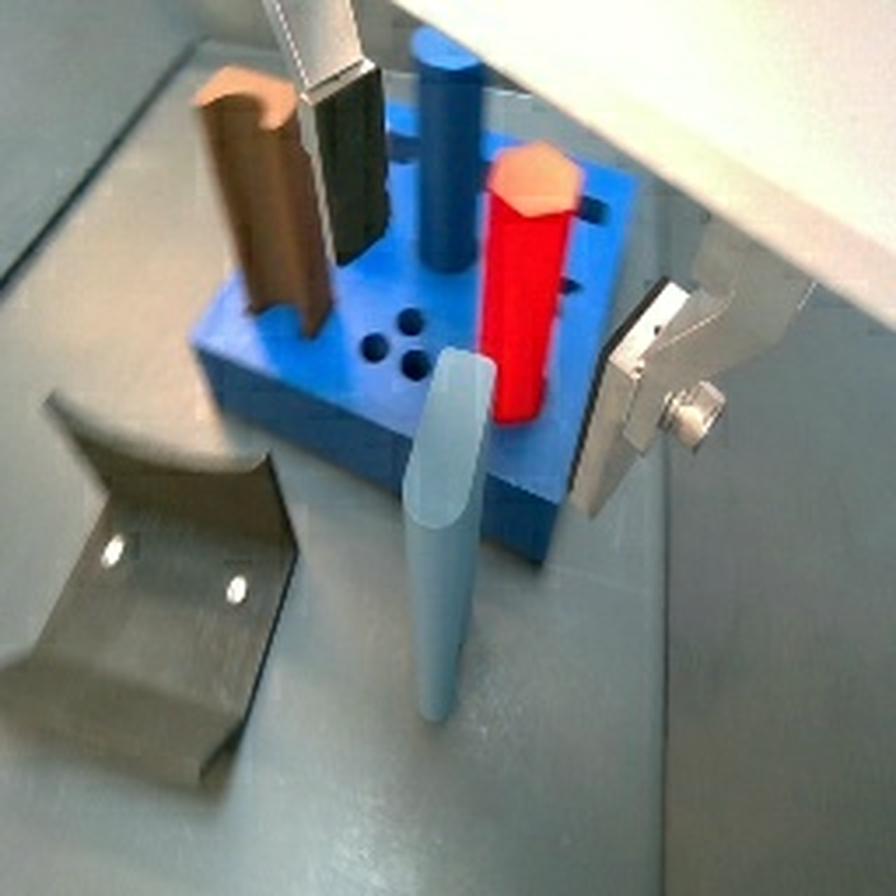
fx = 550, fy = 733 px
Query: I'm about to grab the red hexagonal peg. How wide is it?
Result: Something like 3.4 centimeters.
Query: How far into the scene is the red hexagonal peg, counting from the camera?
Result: Somewhere near 22.5 centimeters.
